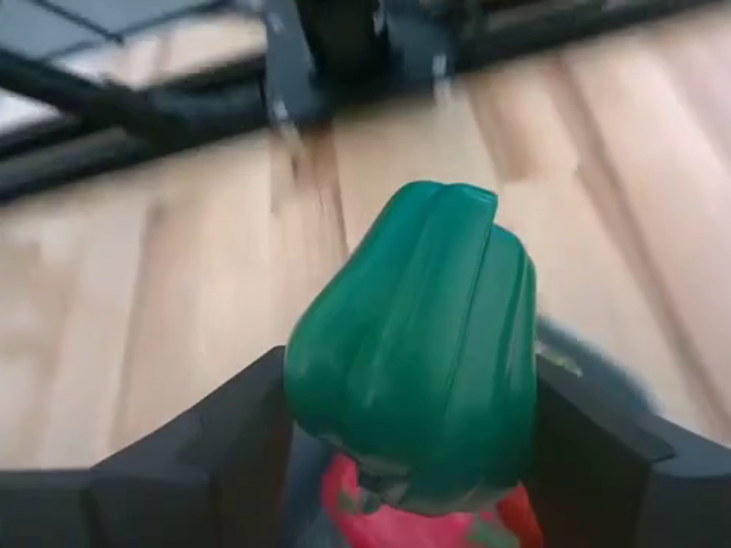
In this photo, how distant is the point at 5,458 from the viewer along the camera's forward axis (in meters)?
0.264

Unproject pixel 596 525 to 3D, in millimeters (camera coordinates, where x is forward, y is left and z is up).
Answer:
(71, -33, -36)

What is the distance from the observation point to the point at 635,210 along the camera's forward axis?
10.08 inches

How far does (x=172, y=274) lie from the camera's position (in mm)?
307

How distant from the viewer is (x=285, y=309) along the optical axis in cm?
27.4

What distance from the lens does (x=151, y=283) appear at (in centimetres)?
30.7

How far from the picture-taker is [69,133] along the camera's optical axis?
1.287 ft

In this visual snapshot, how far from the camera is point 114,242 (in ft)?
1.100

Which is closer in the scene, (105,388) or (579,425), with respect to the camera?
(579,425)

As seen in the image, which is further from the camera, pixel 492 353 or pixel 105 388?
pixel 105 388

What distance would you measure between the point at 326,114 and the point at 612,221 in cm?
20.1

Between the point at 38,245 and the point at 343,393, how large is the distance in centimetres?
36.6

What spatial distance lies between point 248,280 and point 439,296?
0.747 feet

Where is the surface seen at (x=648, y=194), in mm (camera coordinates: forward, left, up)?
(260, -147, 42)

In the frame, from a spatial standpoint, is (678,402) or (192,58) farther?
(192,58)

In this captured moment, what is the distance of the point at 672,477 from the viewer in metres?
0.057

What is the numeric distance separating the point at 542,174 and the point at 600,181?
0.030 meters
